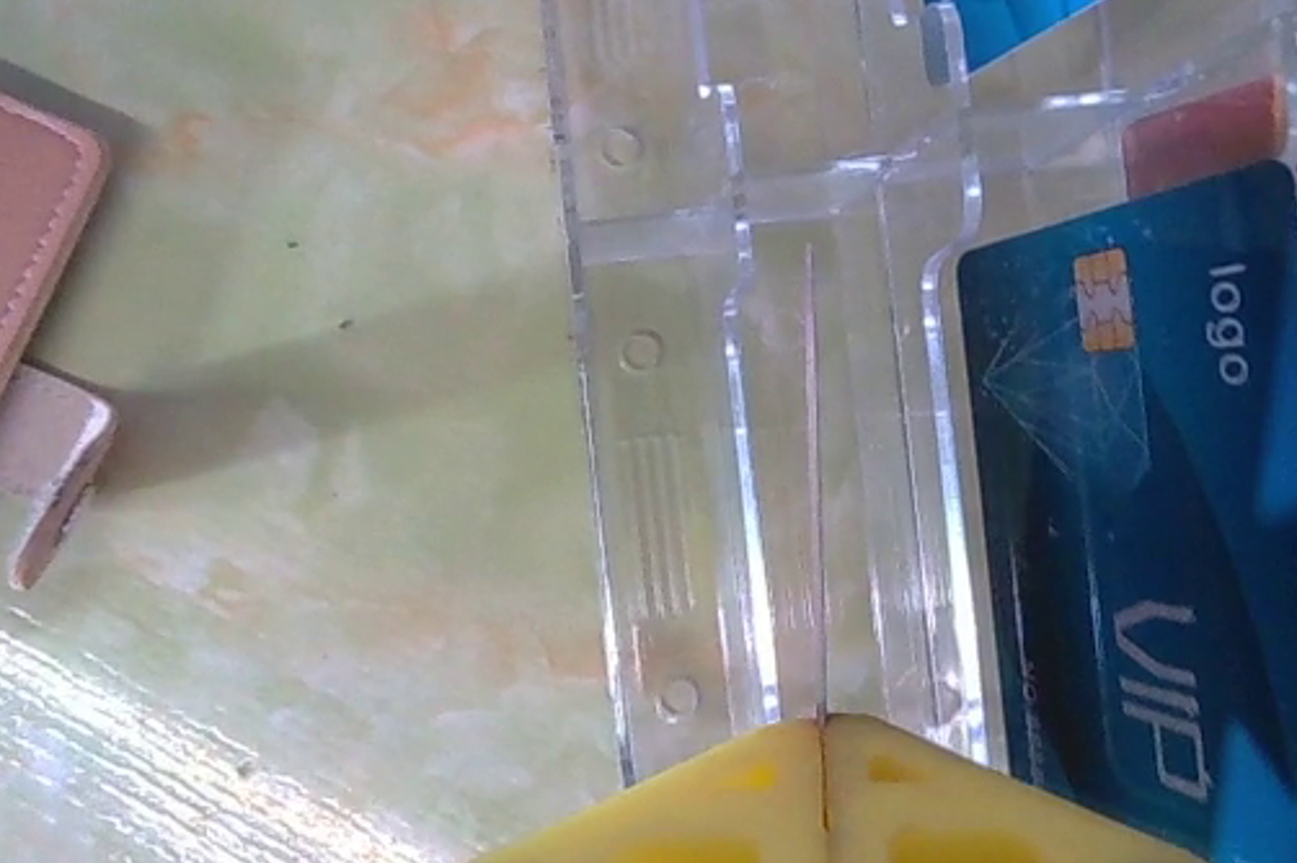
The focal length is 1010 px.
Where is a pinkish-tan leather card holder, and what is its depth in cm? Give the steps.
Pixel: (40, 430)
Edges: (41, 112), (41, 572)
Apparent size = 572 - 112 = 460 px
Actual size ≈ 8.0 cm
Depth = focal length · actual size / apparent size = 1010 · 8.0 / 460 = 17.6 cm
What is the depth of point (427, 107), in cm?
18.0
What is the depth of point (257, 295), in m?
0.177
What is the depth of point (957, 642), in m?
0.174
